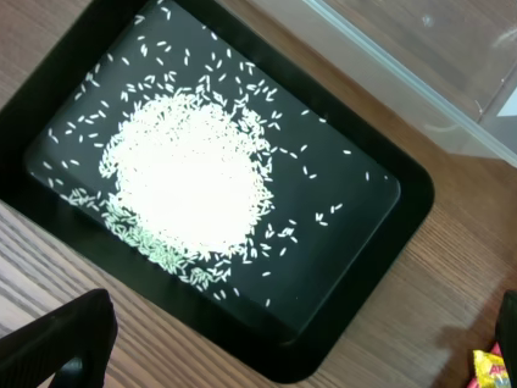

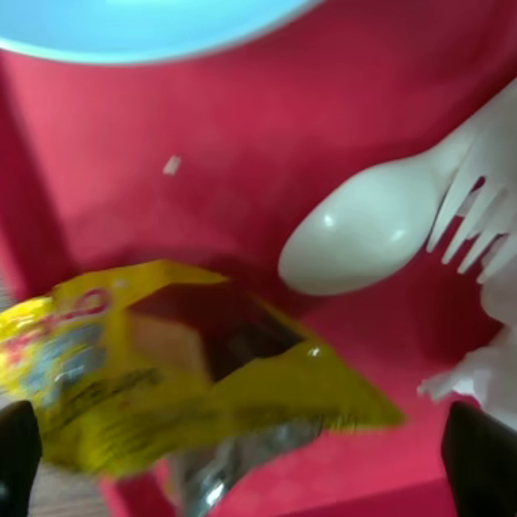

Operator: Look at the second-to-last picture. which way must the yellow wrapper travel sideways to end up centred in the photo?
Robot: left
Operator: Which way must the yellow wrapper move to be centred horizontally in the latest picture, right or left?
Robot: right
